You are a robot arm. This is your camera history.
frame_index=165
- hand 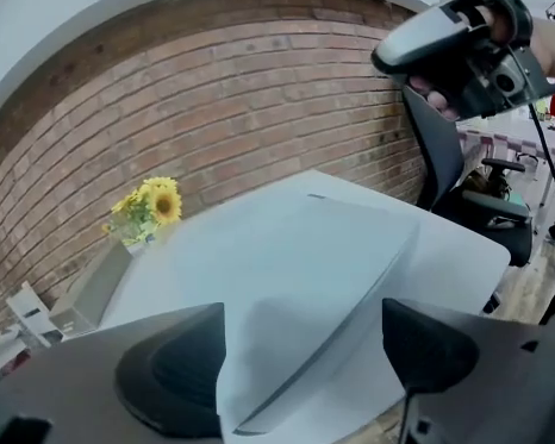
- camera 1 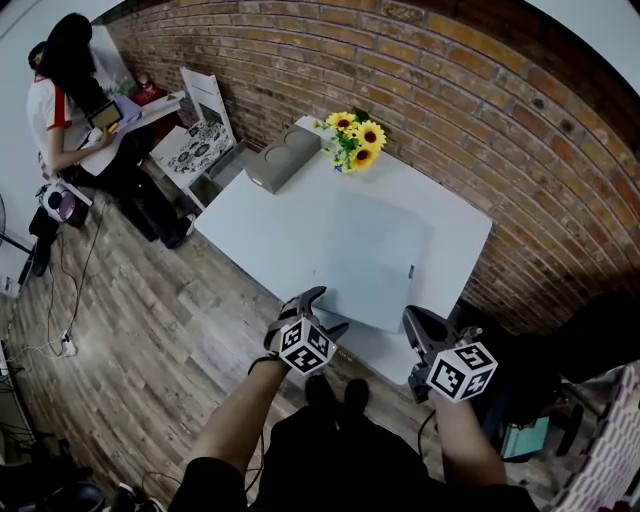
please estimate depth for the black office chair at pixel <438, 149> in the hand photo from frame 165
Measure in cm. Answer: 53.3 cm
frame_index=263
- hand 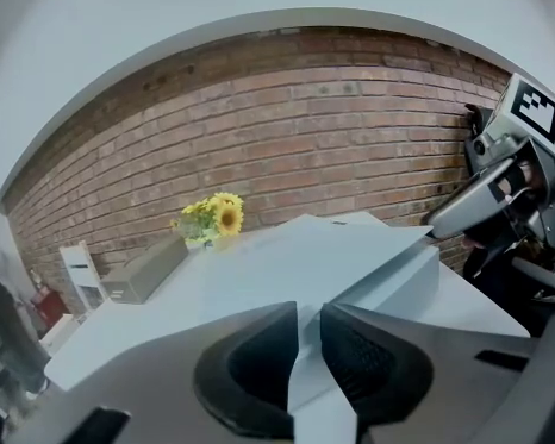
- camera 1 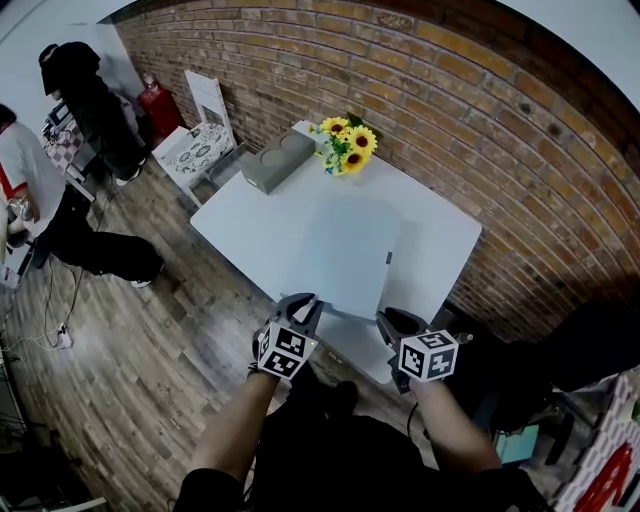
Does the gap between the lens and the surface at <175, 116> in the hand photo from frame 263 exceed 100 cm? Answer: no
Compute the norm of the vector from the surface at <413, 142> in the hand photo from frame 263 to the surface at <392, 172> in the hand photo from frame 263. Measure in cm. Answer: 15.6 cm
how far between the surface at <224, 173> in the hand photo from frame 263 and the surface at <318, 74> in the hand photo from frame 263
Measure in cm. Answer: 47.5 cm
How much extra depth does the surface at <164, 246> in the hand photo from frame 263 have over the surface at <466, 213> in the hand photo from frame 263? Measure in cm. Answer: 38.9 cm
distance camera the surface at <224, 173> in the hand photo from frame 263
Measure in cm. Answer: 62.1 cm
